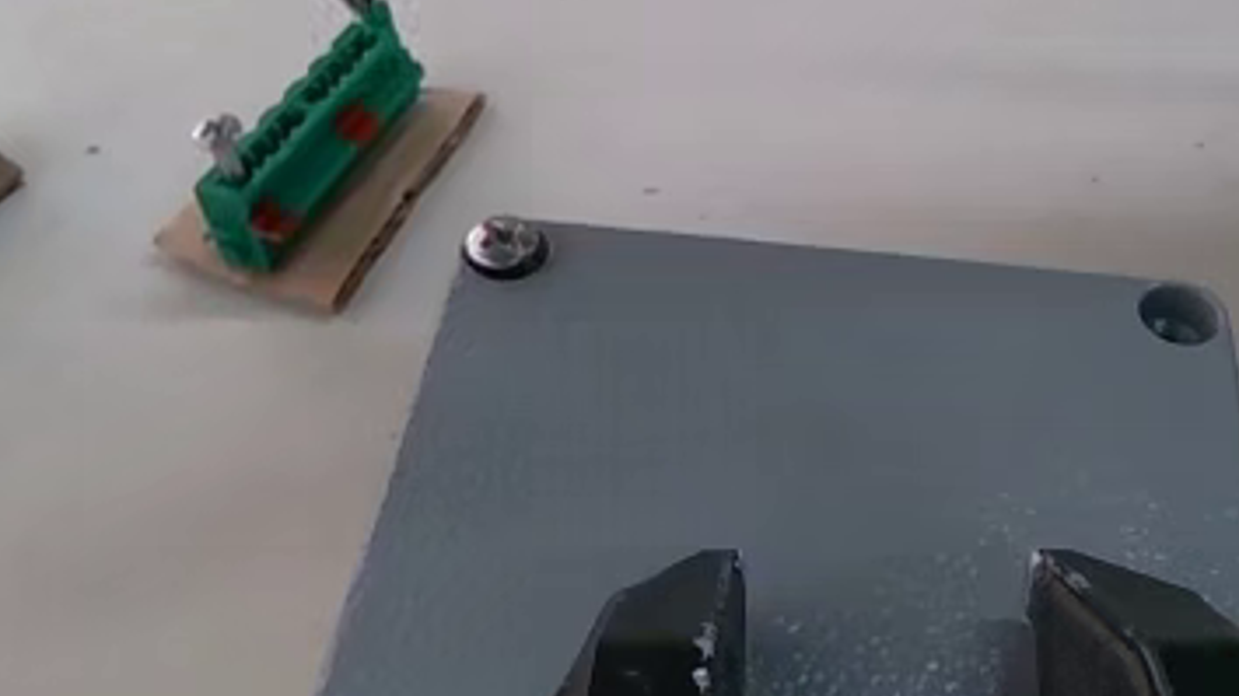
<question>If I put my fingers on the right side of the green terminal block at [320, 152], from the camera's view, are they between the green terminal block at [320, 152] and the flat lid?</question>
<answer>Yes</answer>
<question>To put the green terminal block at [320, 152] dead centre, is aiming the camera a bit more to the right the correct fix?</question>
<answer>No</answer>
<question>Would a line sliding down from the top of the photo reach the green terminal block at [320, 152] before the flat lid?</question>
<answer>Yes</answer>
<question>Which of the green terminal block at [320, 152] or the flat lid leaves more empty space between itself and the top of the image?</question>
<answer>The flat lid</answer>
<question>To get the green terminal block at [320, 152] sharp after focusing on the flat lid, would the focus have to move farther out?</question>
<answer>Yes</answer>
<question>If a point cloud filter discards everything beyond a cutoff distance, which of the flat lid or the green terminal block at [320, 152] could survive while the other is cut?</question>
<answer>The flat lid</answer>
